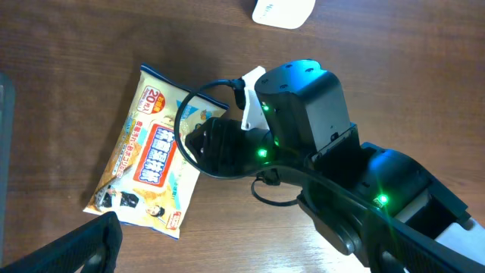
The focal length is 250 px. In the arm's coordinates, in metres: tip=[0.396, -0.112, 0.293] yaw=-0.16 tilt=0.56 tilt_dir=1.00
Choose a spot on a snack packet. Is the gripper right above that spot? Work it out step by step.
Snack packet: at (148, 178)
Where the gripper would land: (194, 167)
Offset right in the picture ≈ -0.066 m
Offset up in the picture ≈ -0.014 m
Picture right, in the arm's axes = (cos(yaw), sin(yaw)) = (cos(-0.16), sin(-0.16)) = (0.987, -0.159)
Picture up, in the arm's axes = (-sin(yaw), cos(yaw)) = (0.159, 0.987)
Move = offset right × picture right + offset up × picture up = -0.066 × (0.987, -0.159) + (-0.014) × (0.159, 0.987) = (-0.067, -0.003) m
New position = tip + move = (0.396, -0.112) + (-0.067, -0.003) = (0.329, -0.115) m
Distance to move = √((-0.067)² + (-0.003)²) = 0.067 m
Lined up (within 0.02 m)? 0.067 ≥ 0.02, so no
